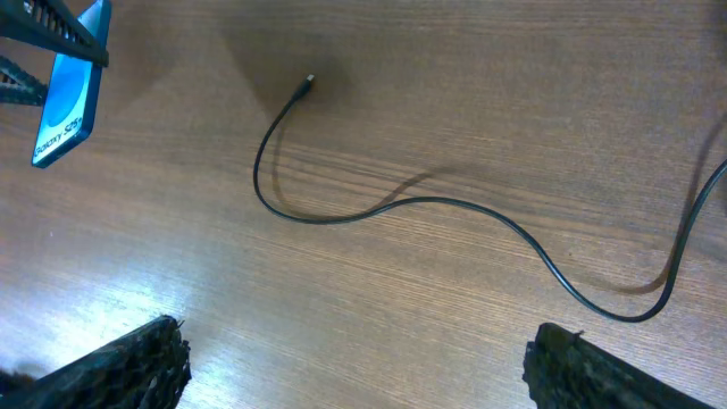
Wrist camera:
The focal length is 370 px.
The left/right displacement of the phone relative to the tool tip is 23.7 centimetres left.
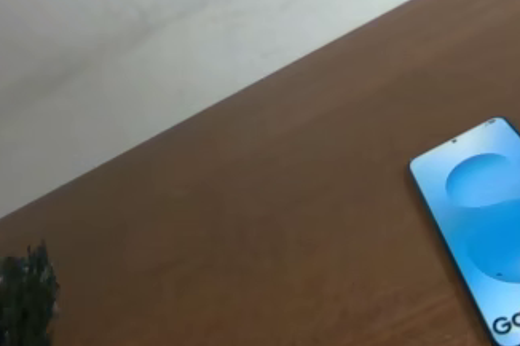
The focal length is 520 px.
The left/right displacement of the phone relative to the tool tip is 11.8 centimetres right.
